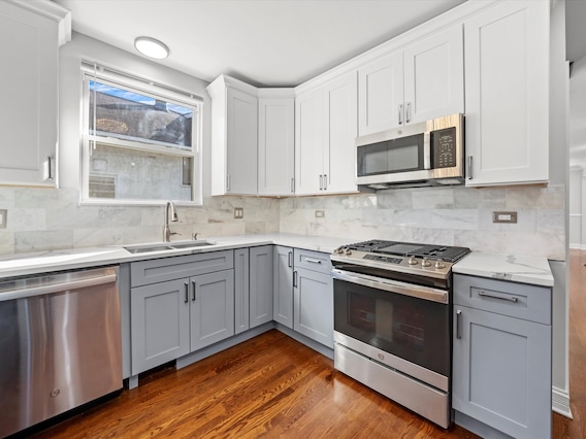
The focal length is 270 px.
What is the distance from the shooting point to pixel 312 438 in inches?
58.1

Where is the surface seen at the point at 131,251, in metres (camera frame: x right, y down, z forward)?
(-1.21, 0.24, 2.06)

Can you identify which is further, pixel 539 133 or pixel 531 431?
pixel 539 133

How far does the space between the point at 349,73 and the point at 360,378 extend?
2.47m

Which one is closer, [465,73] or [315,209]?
[465,73]

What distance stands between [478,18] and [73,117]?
294 centimetres

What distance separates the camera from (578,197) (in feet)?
26.6

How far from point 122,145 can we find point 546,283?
305 cm

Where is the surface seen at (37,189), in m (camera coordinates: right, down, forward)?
(-1.84, -0.22, 1.99)

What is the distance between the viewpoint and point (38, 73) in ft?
5.64

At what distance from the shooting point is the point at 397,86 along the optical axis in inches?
82.6

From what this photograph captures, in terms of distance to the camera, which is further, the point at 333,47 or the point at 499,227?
the point at 333,47

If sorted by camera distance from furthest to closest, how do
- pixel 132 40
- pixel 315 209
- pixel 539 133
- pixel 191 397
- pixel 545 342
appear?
1. pixel 315 209
2. pixel 132 40
3. pixel 191 397
4. pixel 539 133
5. pixel 545 342

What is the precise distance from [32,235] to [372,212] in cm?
271

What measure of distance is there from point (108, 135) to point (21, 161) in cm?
79

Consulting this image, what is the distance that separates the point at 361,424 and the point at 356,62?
2.67 m

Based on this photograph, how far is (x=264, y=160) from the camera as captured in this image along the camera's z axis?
9.83 feet

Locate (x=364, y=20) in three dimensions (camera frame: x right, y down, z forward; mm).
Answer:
(518, -1442, 1973)

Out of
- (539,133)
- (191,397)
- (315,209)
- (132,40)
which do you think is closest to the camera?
(539,133)

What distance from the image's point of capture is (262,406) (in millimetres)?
1717

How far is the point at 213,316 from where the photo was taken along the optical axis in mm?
2268

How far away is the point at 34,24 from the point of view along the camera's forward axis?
5.56 ft

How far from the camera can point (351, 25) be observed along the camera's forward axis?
2.03 metres
